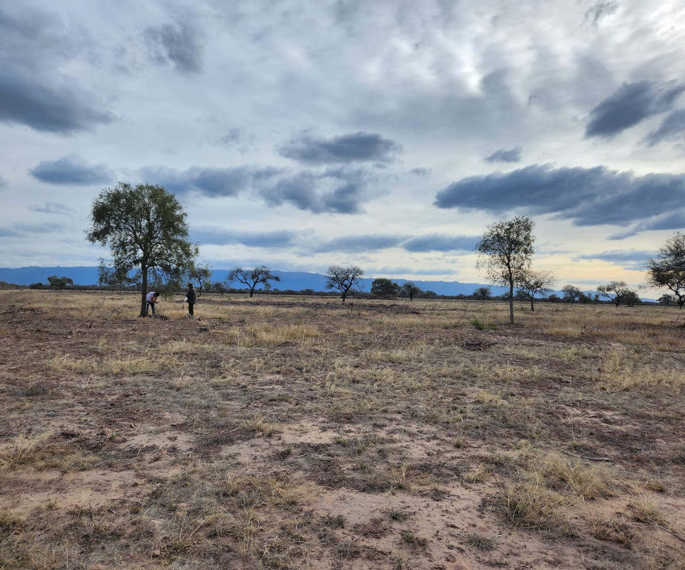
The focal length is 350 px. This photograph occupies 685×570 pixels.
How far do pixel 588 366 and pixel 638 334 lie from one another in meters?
12.3

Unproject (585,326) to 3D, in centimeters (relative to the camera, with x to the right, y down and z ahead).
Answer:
(1695, 293, 2469)

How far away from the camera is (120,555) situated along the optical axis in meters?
3.25

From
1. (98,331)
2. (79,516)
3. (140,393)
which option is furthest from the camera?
(98,331)

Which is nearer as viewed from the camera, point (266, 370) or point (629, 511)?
point (629, 511)

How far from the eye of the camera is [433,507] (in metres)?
4.14

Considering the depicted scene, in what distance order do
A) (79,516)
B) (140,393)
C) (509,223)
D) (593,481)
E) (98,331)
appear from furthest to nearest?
(509,223) → (98,331) → (140,393) → (593,481) → (79,516)

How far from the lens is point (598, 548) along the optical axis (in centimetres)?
350

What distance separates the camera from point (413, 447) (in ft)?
19.0

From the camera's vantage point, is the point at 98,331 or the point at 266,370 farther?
the point at 98,331

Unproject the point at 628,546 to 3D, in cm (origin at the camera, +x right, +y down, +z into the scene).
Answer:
(285, 261, 353)

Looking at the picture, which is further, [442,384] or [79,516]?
[442,384]

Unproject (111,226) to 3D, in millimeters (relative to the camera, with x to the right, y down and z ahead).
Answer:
(-15968, -4043, 24438)

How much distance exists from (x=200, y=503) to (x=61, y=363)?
8969 mm

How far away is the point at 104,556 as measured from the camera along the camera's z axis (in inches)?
127

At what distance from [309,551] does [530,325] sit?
27.4m

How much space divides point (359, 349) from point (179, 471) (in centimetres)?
1056

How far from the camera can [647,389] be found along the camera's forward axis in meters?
9.66

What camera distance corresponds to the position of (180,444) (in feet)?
18.7

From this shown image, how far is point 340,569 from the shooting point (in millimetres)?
3150

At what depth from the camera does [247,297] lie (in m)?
77.6

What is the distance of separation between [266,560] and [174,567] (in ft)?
2.61

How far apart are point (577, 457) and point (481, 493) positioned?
2.19 m
